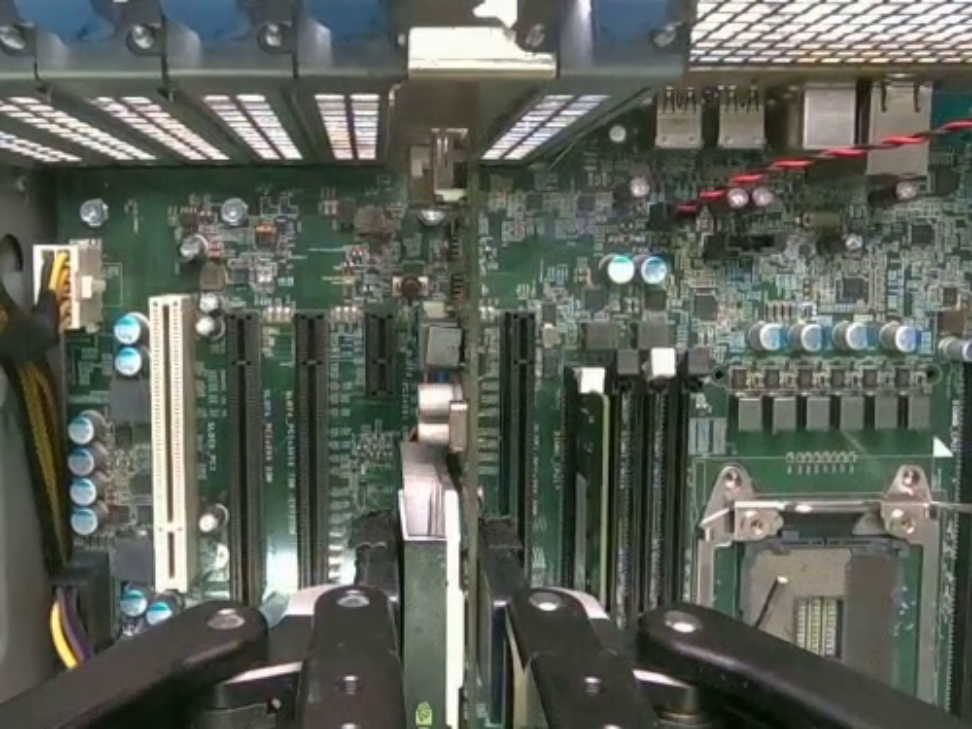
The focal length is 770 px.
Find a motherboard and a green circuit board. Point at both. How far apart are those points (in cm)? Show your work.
Motherboard: pixel (720, 401), depth: about 23.3 cm
Green circuit board: pixel (331, 245), depth: about 22.8 cm
Offset across the image: about 12.7 cm
Depth offset = 23.3 - 22.8 = 0.5 cm
Distance = sqrt(offset across the image^2 + depth offset^2) = sqrt(12.7^2 + 0.5^2) = 12.7 cm
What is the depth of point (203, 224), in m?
0.227
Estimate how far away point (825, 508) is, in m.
0.226
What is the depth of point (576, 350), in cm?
23.1
